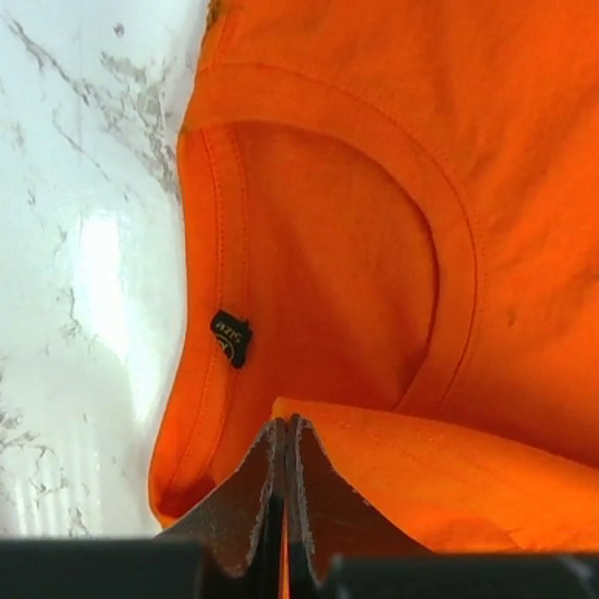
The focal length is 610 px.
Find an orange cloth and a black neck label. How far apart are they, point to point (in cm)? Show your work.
Orange cloth: pixel (480, 207), depth ~ 22.4 cm
Black neck label: pixel (233, 335), depth ~ 21.8 cm
Gap in the image plane ~ 10.3 cm
Depth gap = 22.4 - 21.8 = 0.6 cm
Distance = sqrt(gap in the image plane**2 + depth gap**2) = sqrt(10.3**2 + 0.6**2) = 10.3 cm
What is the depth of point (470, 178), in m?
0.220
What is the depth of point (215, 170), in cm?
20.7
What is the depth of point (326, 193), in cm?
21.5
